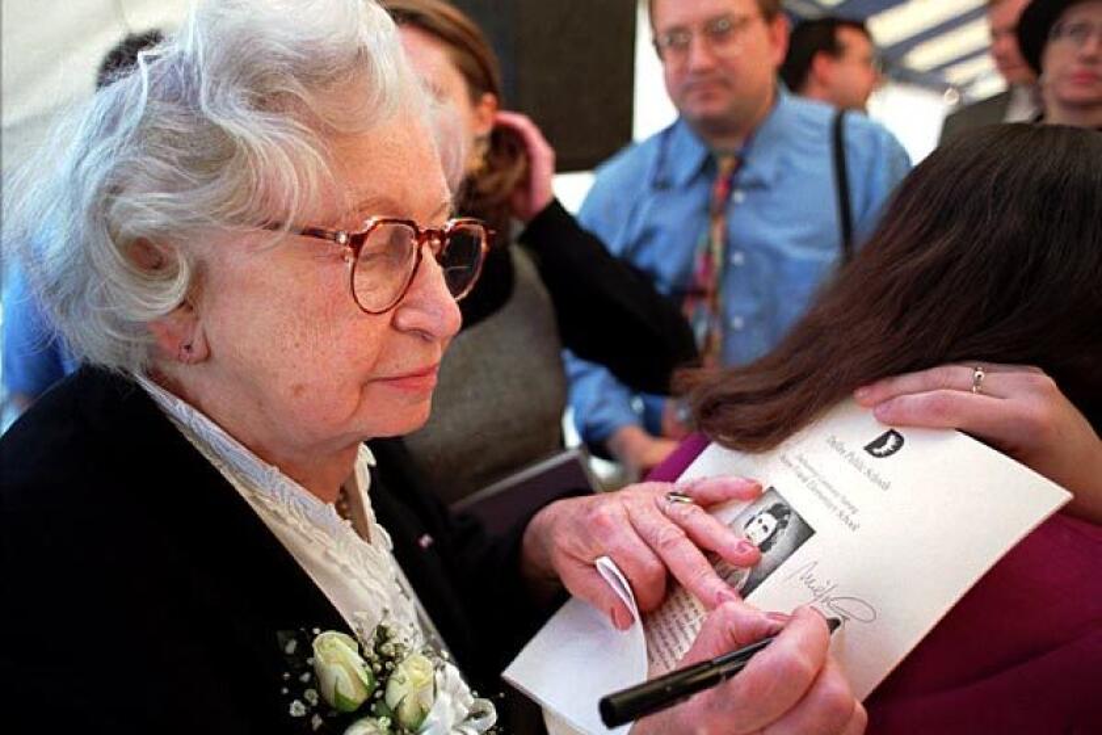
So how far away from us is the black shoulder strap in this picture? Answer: 6.6 feet
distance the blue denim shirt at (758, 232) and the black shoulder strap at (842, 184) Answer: 0.4 feet
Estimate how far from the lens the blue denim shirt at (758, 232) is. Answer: 6.6 feet
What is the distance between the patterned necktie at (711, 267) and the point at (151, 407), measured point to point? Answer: 3.4 feet
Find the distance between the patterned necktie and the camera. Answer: 6.7 feet
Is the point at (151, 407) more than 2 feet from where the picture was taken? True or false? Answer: true
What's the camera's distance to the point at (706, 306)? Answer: 6.7 feet
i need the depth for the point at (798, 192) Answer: 6.7 feet
